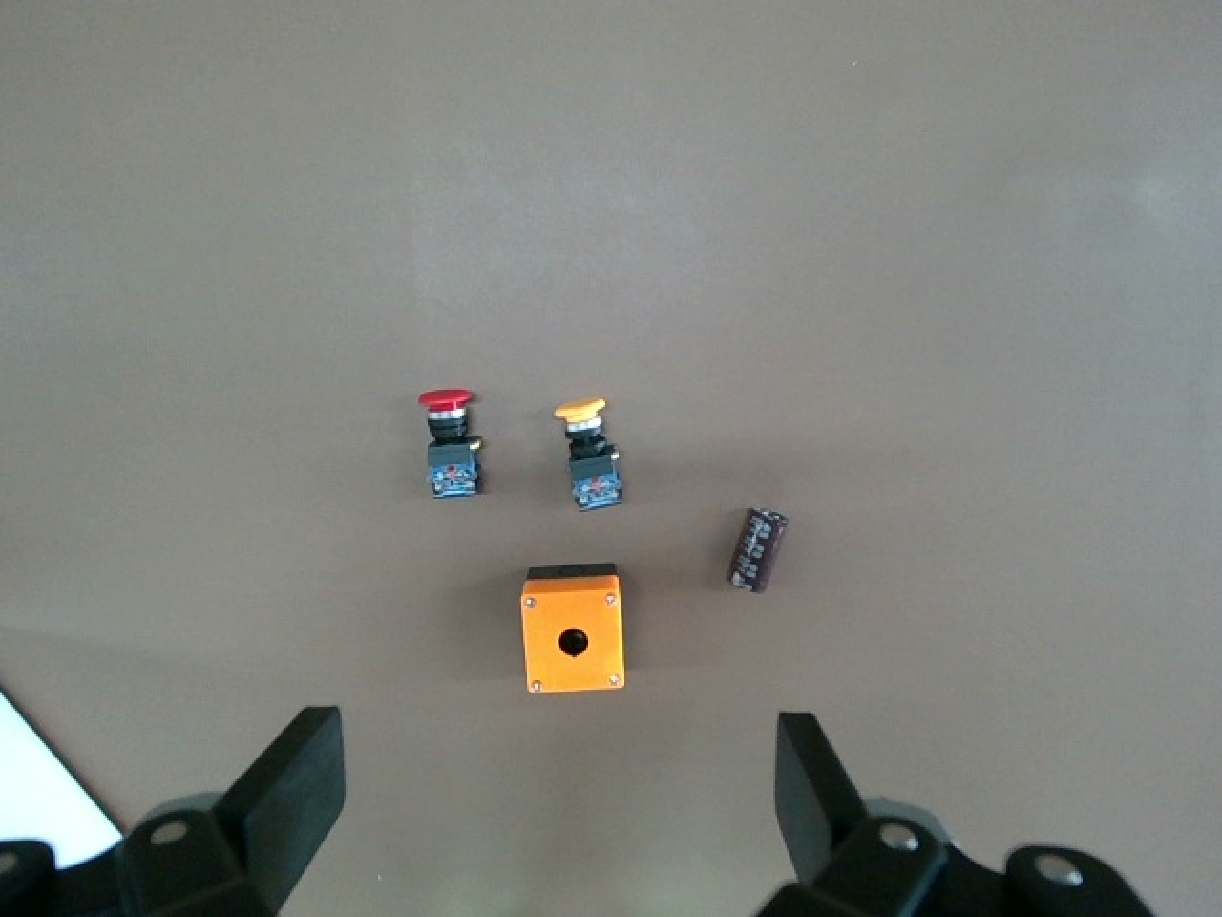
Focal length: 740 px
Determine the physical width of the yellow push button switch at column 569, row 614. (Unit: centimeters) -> approx. 7.1 centimetres
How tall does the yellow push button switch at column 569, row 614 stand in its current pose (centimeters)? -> approx. 6.3 centimetres
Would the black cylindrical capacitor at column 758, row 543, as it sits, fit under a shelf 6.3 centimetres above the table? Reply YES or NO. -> YES
